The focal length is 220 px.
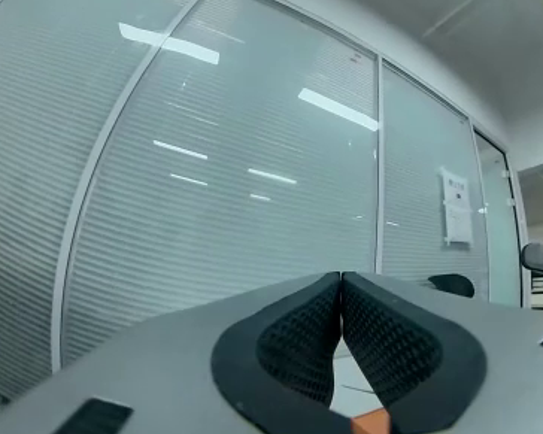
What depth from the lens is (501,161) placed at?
1746 millimetres

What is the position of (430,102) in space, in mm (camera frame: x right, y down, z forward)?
(1220, -881, 1306)

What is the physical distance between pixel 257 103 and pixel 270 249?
2.004ft

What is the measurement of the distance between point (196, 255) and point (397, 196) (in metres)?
0.979

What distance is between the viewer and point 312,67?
101.7 cm

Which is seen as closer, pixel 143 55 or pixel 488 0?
pixel 143 55

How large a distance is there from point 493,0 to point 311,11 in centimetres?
232.5

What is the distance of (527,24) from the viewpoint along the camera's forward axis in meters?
0.875

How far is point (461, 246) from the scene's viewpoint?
1.196 m

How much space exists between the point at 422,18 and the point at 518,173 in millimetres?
2374

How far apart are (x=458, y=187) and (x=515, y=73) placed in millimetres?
2774

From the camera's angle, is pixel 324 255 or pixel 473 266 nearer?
pixel 324 255

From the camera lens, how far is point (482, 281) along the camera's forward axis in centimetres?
123.8

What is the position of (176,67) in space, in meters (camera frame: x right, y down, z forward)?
(-0.438, -0.593, 0.833)

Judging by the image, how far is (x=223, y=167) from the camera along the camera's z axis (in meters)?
0.852

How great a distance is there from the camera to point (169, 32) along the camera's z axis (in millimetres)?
829

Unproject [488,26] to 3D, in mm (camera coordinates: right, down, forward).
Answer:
(2448, -2201, 1195)

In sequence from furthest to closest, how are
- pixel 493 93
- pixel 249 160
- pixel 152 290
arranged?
1. pixel 493 93
2. pixel 249 160
3. pixel 152 290

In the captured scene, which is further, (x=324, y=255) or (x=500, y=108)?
(x=500, y=108)

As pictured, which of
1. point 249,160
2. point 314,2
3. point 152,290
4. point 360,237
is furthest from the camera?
point 314,2

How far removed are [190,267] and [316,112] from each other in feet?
2.774

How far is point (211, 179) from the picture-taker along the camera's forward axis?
0.837m

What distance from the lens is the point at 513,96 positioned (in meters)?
1.654
